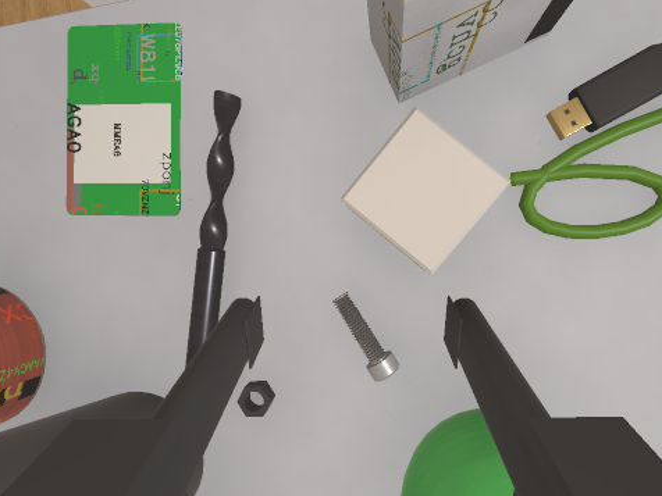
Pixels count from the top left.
The bolt near (366, 341) has a depth from the camera of 5.8 inches.
The picture puts the card near (124, 120) at a depth of 6.9 inches.
The actual distance between the plug near (619, 91) and the spot at (175, 6) is close to 7.5 inches.
The plug near (619, 91) sits 5.2 inches from the camera.
As the crow flies, the nut near (248, 402) to the bolt near (366, 341) is 2.4 inches.
The nut near (248, 402) lies at roughly 6.4 inches from the camera.
The distance from the camera to the block near (424, 191) is 4.5 inches.
